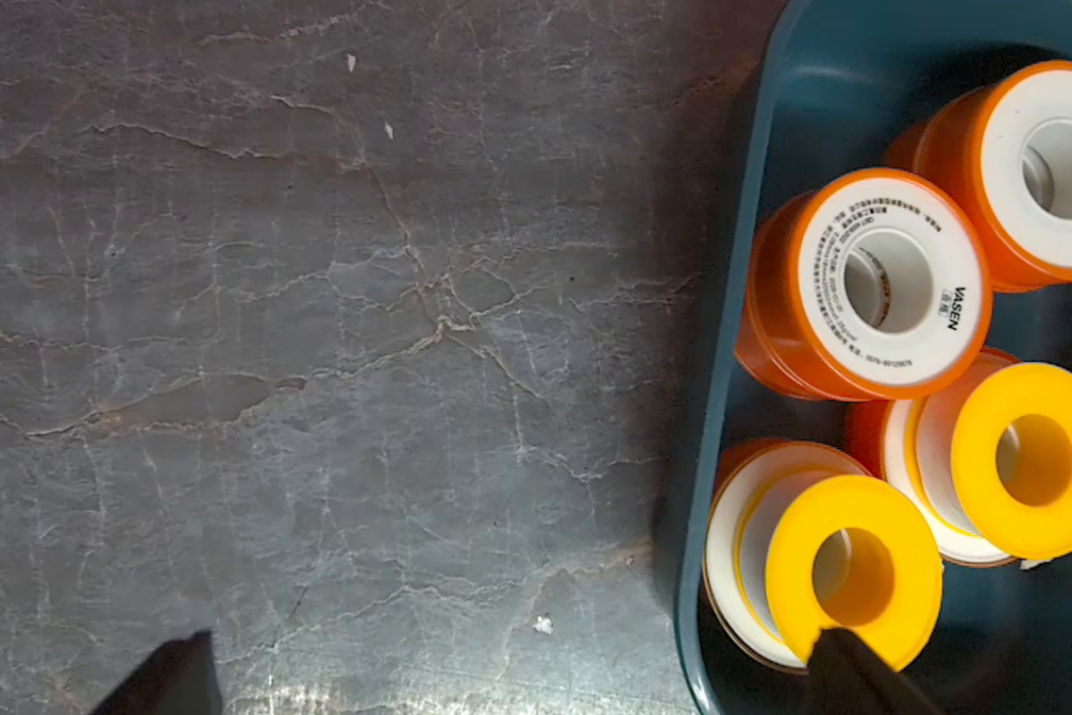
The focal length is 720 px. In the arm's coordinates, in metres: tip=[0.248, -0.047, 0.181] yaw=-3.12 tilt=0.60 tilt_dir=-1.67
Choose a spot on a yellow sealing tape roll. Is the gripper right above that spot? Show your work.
Yellow sealing tape roll: at (866, 589)
Spot straight below the gripper: (469, 469)
Offset right in the image ≈ 0.125 m
Offset up in the image ≈ -0.031 m
Image right, in the arm's axes = (cos(yaw), sin(yaw)) = (cos(-3.12), sin(-3.12)) = (-1.000, -0.022)
Image up, in the arm's axes = (-sin(yaw), cos(yaw)) = (0.022, -1.000)
Move = offset right × image right + offset up × image up = 0.125 × (-1.000, -0.022) + (-0.031) × (0.022, -1.000) = (-0.126, 0.028) m
Target = tip + move = (0.248, -0.047) + (-0.126, 0.028) = (0.122, -0.019) m
Length of the move = √((-0.126)² + 0.028²) = 0.129 m
Lined up (within 0.02 m)? 0.129 ≥ 0.02, so no
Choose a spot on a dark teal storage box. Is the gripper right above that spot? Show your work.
Dark teal storage box: at (1064, 664)
Spot straight below the gripper: (469, 469)
Offset right in the image ≈ 0.206 m
Offset up in the image ≈ -0.061 m
Image right, in the arm's axes = (cos(yaw), sin(yaw)) = (cos(-3.12), sin(-3.12)) = (-1.000, -0.022)
Image up, in the arm's axes = (-sin(yaw), cos(yaw)) = (0.022, -1.000)
Move = offset right × image right + offset up × image up = 0.206 × (-1.000, -0.022) + (-0.061) × (0.022, -1.000) = (-0.207, 0.056) m
Target = tip + move = (0.248, -0.047) + (-0.207, 0.056) = (0.041, 0.009) m
Length of the move = √((-0.207)² + 0.056²) = 0.214 m
Lined up (within 0.02 m)? 0.214 ≥ 0.02, so no
